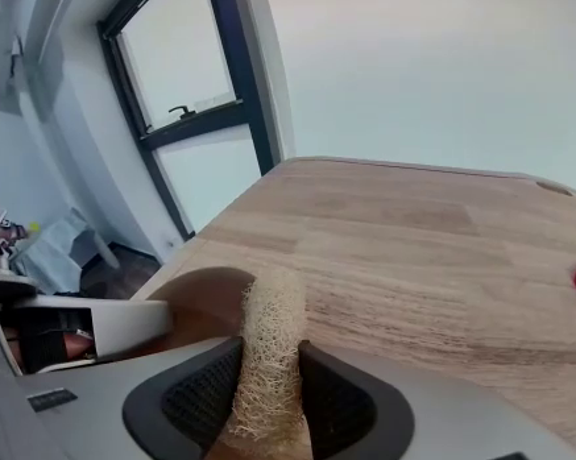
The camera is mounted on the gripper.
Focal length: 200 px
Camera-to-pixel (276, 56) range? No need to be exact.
Somewhere near 62 centimeters.
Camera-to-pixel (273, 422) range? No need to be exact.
Somewhere near 8 centimeters.
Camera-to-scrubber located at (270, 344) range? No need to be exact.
Somewhere near 9 centimeters.
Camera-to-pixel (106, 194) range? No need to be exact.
Somewhere near 109 centimeters.
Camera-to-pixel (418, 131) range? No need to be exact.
Somewhere near 61 centimeters.
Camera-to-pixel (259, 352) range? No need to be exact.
Somewhere near 9 centimeters.
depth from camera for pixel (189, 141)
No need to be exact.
The camera is 96 centimeters from pixel (189, 141).
